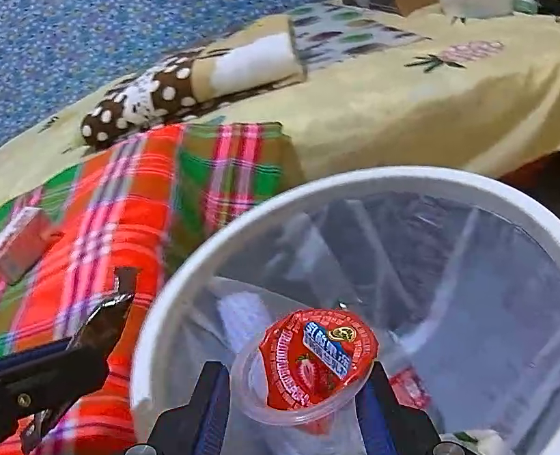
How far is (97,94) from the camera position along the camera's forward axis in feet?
4.369

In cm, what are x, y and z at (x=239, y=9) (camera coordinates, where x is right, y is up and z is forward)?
(-14.3, 77.3, 134.1)

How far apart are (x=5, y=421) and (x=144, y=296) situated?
178 millimetres

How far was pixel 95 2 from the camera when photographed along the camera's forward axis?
1219 millimetres

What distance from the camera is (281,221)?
0.291 metres

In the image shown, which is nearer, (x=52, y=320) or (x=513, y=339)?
(x=513, y=339)

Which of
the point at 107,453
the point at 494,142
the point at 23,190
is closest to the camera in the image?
the point at 107,453

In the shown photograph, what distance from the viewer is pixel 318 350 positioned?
0.386 ft

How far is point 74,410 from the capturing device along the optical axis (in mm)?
192

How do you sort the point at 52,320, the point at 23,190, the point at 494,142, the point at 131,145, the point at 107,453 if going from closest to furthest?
the point at 107,453 < the point at 52,320 < the point at 131,145 < the point at 494,142 < the point at 23,190

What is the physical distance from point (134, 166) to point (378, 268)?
28.5cm

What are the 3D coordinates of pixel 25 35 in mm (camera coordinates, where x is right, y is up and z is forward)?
(-912, 719, 1209)

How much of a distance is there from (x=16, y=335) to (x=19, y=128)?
1.456 meters

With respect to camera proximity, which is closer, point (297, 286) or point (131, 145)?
point (297, 286)

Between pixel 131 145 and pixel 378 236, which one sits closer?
pixel 378 236

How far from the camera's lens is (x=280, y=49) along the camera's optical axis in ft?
2.408

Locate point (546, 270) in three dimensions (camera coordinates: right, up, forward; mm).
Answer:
(142, -19, 192)

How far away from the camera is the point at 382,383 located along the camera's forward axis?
101 millimetres

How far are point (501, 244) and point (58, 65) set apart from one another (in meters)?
1.551

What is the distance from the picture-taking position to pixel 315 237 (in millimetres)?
298

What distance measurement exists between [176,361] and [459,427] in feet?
0.618

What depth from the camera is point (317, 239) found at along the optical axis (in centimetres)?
29.9

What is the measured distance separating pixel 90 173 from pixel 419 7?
101.2 centimetres
